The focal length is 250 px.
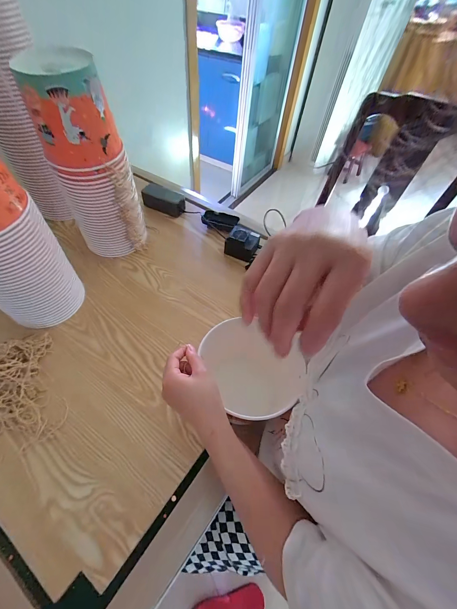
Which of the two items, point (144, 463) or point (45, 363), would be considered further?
point (45, 363)

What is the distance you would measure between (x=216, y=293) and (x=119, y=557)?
502mm

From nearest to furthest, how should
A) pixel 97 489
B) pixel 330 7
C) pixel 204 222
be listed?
pixel 97 489 < pixel 204 222 < pixel 330 7

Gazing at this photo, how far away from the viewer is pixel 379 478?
0.193 meters

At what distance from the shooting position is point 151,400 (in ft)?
1.484

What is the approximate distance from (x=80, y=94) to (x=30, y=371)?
1.627 feet

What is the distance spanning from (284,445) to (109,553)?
0.993 feet

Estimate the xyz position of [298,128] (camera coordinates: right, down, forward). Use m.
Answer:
(0.595, -1.551, 2.432)

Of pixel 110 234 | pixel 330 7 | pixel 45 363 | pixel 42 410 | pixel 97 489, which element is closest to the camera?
pixel 97 489

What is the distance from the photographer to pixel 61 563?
310mm

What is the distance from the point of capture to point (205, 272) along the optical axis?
2.154 feet

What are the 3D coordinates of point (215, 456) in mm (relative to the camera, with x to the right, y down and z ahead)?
(-19, 201, 313)

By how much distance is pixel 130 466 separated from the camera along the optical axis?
15.26 inches

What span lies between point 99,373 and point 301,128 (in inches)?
108.27

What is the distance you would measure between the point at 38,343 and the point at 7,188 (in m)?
0.288

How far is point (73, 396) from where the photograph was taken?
1.441 ft

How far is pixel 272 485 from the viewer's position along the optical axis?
30.0cm

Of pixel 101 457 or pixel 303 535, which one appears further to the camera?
pixel 101 457

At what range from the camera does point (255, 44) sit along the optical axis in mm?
1578

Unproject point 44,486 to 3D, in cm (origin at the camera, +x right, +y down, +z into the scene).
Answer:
(-29.5, 29.1, 35.6)

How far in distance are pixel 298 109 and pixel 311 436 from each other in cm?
266.4

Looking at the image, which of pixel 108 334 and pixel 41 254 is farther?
pixel 108 334

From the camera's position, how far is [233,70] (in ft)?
7.183
